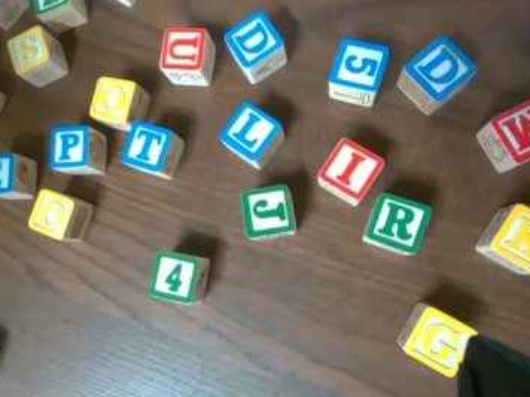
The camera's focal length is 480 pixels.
### To check whether a tray fits between them, you run a ruler from the red-edged block at <350, 170> toward the yellow letter block at <433, 338>. Which way in the picture does it point, left or right?
Right

### If your gaze crosses the photo side to side and lands on the red-bordered cube at <523, 134> later than the yellow-faced cube at <60, 217>, which edge is it heading toward, left or right?
Right

### Suppose the yellow letter block at <433, 338> is moved to where the red-edged block at <350, 170> now sits. Which way does it go in the image, right or left?
Left

### For an arm entering from the left edge of the camera's view, which of the yellow-faced cube at <60, 217> or the red-bordered cube at <523, 134> is first in line?
The yellow-faced cube

### Taking the top-left corner as the origin, which would have the minimum y pixel coordinate, the yellow-faced cube at <60, 217> or the yellow letter block at <433, 338>?
The yellow-faced cube

